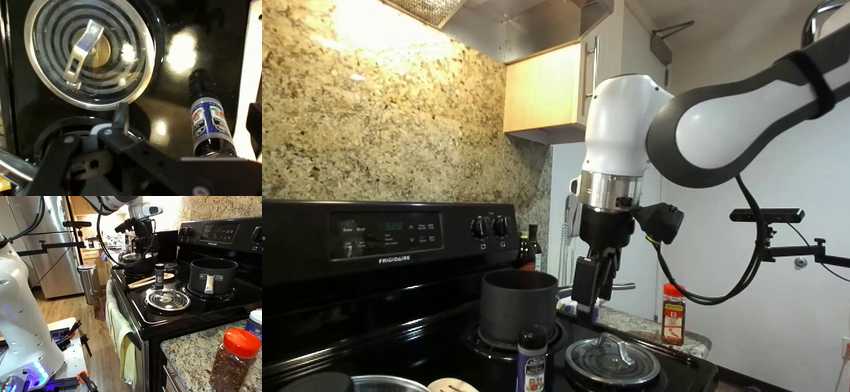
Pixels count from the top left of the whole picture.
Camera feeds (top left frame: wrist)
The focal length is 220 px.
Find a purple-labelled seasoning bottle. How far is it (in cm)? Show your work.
Pixel: (209, 119)
Edge pixels: (191, 120), (223, 111)
Size in the image = sqrt((223 - 191)^2 + (120 - 111)^2) = 33 px
Real size ≈ 4.3 cm
Depth = focal length * real size / size in the image = 220 * 4.3 / 33 = 28.7 cm
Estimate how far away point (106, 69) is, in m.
0.300
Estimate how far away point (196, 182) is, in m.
0.073
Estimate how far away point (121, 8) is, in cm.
25.5
